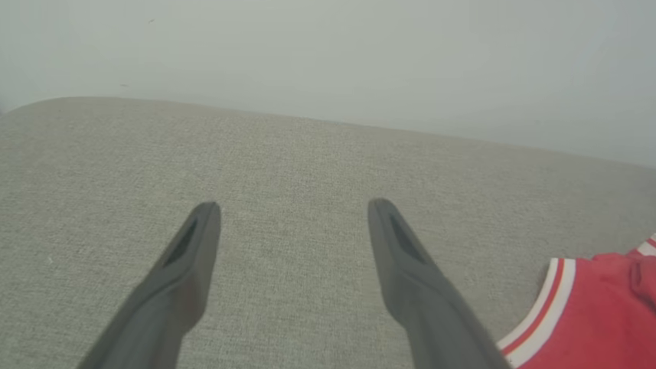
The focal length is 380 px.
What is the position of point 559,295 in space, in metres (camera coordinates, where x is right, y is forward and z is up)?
(0.145, 0.238, -0.070)

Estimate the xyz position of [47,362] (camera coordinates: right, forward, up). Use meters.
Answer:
(-0.141, 0.177, -0.089)

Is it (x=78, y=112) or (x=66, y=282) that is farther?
(x=78, y=112)

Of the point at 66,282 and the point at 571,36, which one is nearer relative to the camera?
the point at 66,282

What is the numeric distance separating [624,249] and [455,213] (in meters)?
0.133

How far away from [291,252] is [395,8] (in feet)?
1.371

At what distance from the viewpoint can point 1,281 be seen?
0.209m

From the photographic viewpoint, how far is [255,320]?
20.9 centimetres

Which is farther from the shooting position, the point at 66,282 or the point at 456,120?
the point at 456,120

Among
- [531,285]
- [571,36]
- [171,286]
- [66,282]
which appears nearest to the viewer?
[171,286]

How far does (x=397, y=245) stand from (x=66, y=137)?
0.376 m

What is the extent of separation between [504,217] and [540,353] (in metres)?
0.125

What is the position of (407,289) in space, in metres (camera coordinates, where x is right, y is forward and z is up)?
(0.016, 0.078, -0.022)

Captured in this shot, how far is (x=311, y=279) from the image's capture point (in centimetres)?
23.5

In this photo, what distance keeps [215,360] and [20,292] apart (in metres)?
0.125

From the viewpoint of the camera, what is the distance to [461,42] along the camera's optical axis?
1.796 ft

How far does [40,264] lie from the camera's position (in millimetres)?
221

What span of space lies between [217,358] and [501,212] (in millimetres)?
245

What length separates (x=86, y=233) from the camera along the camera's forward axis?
9.65 inches

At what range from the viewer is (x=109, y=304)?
205 mm

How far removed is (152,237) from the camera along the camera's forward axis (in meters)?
0.248

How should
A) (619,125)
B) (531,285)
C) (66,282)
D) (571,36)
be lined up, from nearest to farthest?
(66,282)
(531,285)
(571,36)
(619,125)

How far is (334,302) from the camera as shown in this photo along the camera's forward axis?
0.224 m
